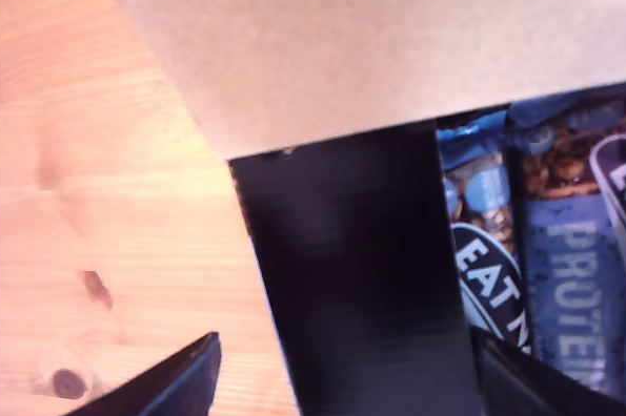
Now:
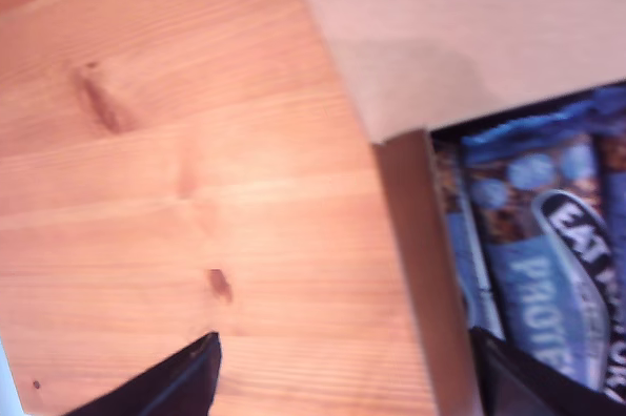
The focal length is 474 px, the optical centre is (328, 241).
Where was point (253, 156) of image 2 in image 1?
[121, 142]
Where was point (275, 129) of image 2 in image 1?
[144, 112]
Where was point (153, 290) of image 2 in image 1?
[22, 291]
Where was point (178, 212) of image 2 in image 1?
[41, 205]
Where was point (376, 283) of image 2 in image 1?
hidden
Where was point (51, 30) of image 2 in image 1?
out of view
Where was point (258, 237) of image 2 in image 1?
[135, 237]
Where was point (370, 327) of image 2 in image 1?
[264, 339]
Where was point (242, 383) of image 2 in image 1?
hidden
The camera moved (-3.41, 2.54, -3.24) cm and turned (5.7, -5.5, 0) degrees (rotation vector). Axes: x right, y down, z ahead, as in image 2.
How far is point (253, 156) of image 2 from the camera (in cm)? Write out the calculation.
In image 1: (121, 142)
Lens distortion: small
With the camera's turn undone = (121, 142) rotated by (-5.7, 5.5, 0) degrees = (176, 193)
Parallax in x = 176 - 253 = -77 px
Pixels from centre = 176 - 328 = -152 px
Depth = (focal length × move right - pixels from centre × move ahead) / parallax = (474 × (-3.41) - (-152) × (-3.24)) / (-77) = (-1616.34 - 492.48) / (-77) = -2108.82 / (-77) = 27.4 cm
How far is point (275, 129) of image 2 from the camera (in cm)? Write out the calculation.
In image 1: (144, 112)
Lens distortion: small
With the camera's turn undone = (144, 112) rotated by (-5.7, 5.5, 0) degrees = (198, 165)
Parallax in x = 198 - 275 = -77 px
Pixels from centre = 198 - 328 = -130 px
Depth = (focal length × move right - pixels from centre × move ahead) / parallax = (474 × (-3.41) - (-130) × (-3.24)) / (-77) = (-1616.34 - 421.2) / (-77) = -2037.54 / (-77) = 26.5 cm
